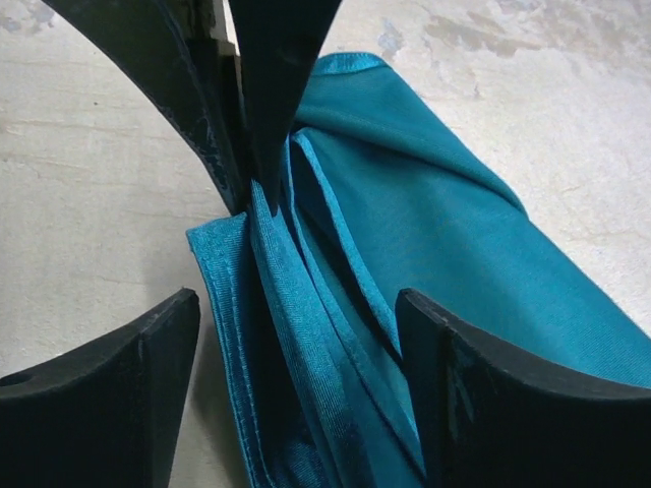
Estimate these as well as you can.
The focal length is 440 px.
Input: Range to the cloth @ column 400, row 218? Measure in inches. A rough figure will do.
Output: Approx. 7 in
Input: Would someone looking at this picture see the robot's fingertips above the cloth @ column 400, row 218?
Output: No
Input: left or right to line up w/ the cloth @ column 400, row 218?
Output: Right
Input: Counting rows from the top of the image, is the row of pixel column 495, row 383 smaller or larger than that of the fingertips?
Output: Larger
